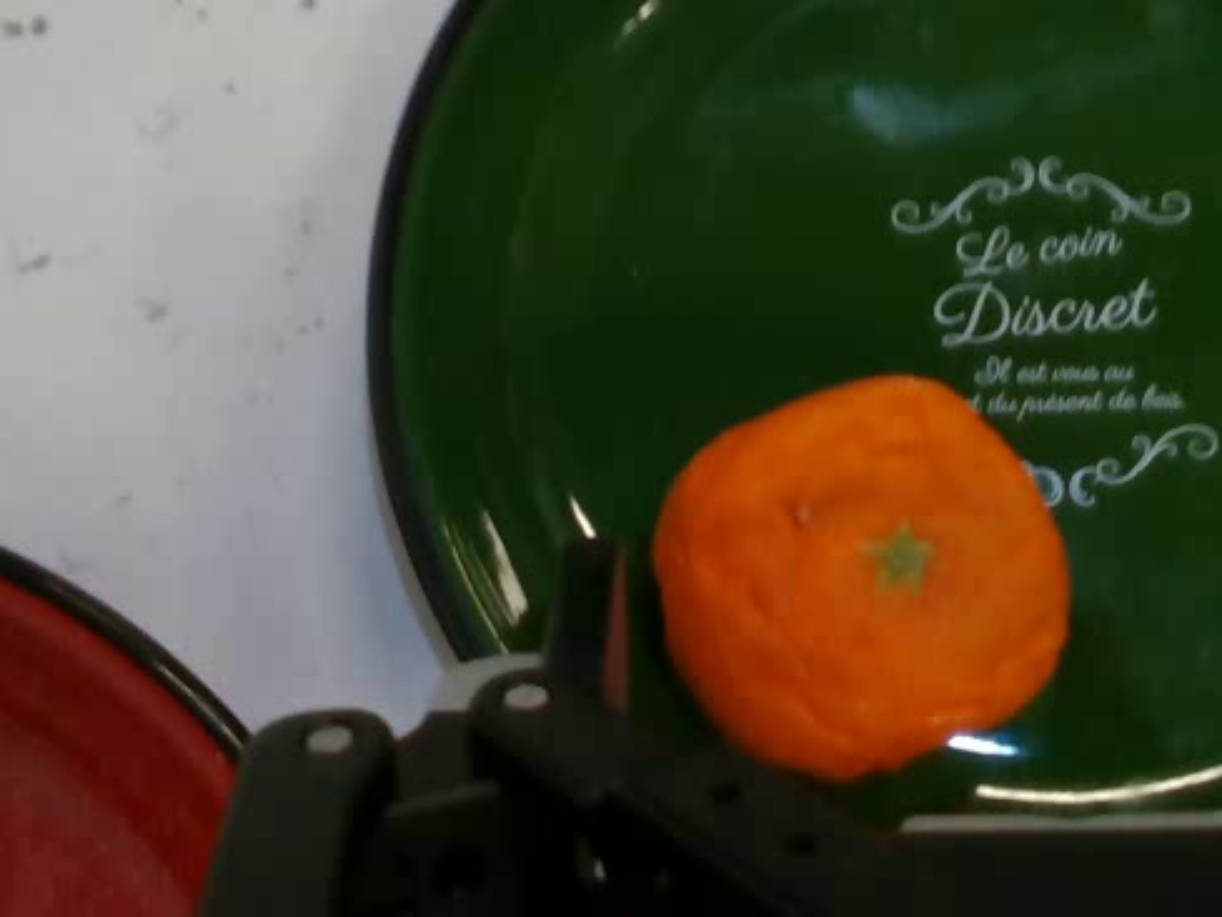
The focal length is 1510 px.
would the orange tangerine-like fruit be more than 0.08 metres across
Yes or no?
No

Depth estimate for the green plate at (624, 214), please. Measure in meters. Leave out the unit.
0.277

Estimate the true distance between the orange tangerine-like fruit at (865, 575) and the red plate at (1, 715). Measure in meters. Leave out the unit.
0.139

